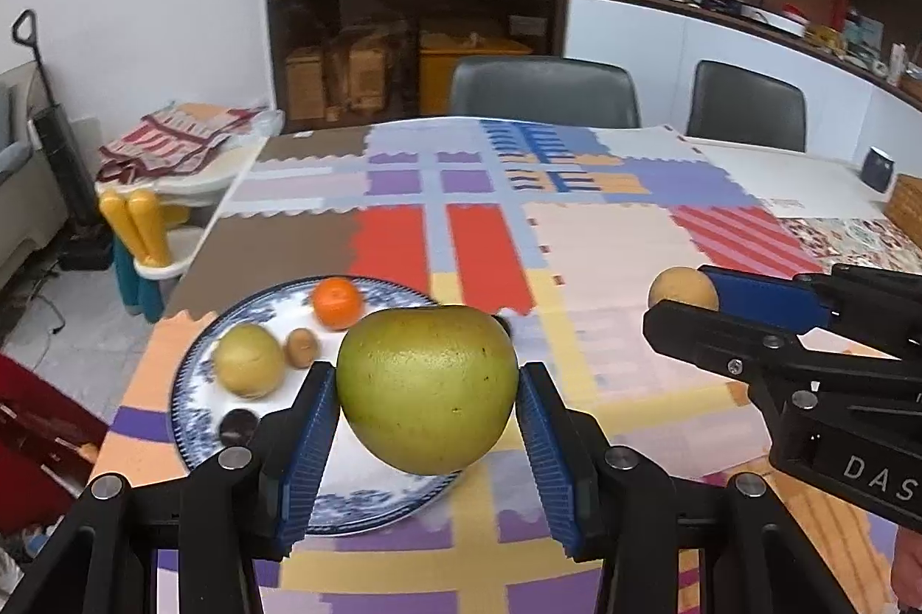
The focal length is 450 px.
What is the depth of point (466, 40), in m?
1.276
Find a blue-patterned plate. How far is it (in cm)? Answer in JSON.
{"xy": [364, 492], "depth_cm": 22.7}
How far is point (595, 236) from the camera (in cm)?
45.7
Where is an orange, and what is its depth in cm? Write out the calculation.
Pixel: (335, 300)
Edge pixels: (317, 319), (355, 287)
Size in the image = √((355 − 317)² + (319 − 287)²) = 50 px
Physical size ≈ 3.7 cm
Distance from the camera = focal length × physical size / size in the image = 450 × 3.7 / 50 = 33.3 cm
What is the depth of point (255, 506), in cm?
6.8
